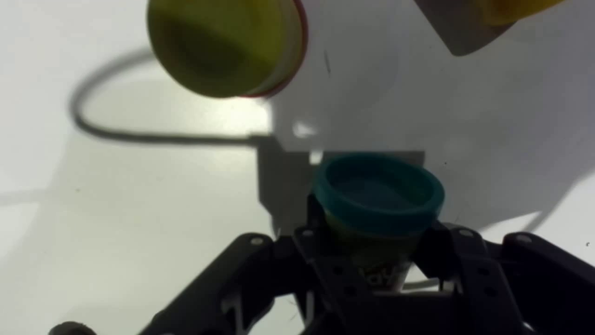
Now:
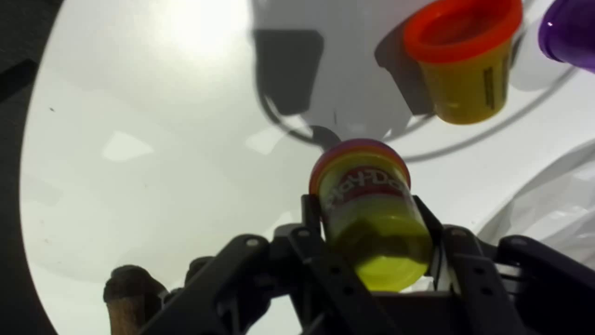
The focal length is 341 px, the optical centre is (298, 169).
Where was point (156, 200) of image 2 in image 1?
[101, 218]
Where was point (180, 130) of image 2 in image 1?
[121, 104]
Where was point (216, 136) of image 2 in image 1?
[170, 110]
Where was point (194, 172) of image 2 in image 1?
[146, 170]
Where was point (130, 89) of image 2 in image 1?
[50, 44]
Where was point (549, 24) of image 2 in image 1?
out of view
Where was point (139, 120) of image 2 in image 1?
[66, 91]
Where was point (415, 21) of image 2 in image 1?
out of view
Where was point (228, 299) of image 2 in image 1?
on the gripper
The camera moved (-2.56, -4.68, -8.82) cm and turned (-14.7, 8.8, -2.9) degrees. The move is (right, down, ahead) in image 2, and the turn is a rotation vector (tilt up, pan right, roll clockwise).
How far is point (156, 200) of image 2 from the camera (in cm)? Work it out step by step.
Same point in image 1: (101, 218)
Lens distortion: small
With the camera's turn undone = (101, 218) rotated by (14.7, -8.8, 2.9) degrees = (23, 118)
Parallax in x = 23 - 156 = -133 px
Pixels from centre = 23 - 298 = -275 px
Depth = (focal length · move right - pixels from centre · move ahead) / parallax = (341 · (-2.56) - (-275) · (-8.82)) / (-133) = (-872.96 - 2425.5) / (-133) = -3298.46 / (-133) = 24.8 cm
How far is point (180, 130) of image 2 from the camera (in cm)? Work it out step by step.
Same point in image 1: (121, 104)
Lens distortion: small
With the camera's turn undone = (121, 104) rotated by (14.7, -8.8, 2.9) degrees = (32, -19)
Parallax in y = -19 - 130 = -149 px
Pixels from centre = -19 - 169 = -188 px
Depth = (focal length · move down - pixels from centre · move ahead) / parallax = (341 · (-4.68) - (-188) · (-8.82)) / (-149) = (-1595.88 - 1658.16) / (-149) = -3254.04 / (-149) = 21.8 cm
